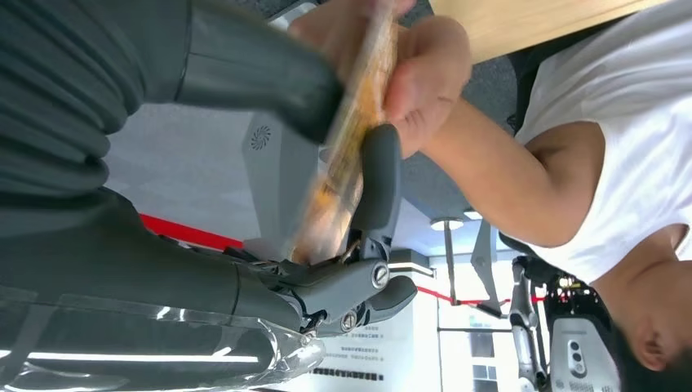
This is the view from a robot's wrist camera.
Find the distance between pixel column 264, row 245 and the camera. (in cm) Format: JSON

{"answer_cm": 112.2}

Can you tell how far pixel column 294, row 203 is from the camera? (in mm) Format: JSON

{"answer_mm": 1222}

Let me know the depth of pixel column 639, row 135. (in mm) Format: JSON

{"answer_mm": 497}

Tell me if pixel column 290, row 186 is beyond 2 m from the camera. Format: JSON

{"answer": false}

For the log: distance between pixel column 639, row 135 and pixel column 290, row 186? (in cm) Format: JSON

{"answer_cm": 95.6}

